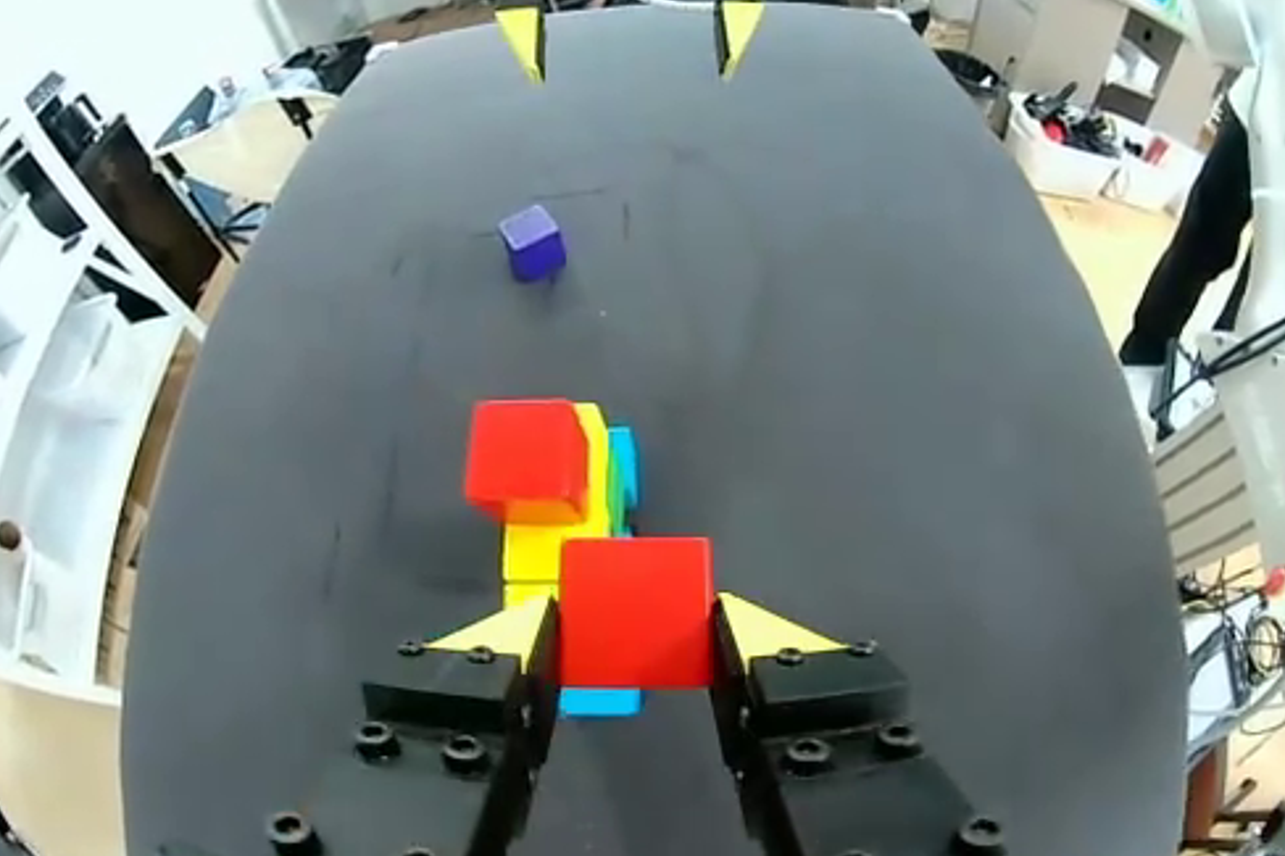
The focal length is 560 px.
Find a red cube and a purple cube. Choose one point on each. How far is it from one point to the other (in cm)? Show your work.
Red cube: pixel (635, 591), depth ≈ 10.5 cm
Purple cube: pixel (530, 233), depth ≈ 32.0 cm
Gap in the image plane ≈ 14.8 cm
Depth gap = 32.0 - 10.5 = 21.5 cm
Straight-line distance = √(gap in the image plane² + depth gap²) = √(14.8² + 21.5²) = 26.1 cm
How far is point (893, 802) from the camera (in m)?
0.049
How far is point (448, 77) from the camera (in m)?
0.504
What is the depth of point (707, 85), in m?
0.443
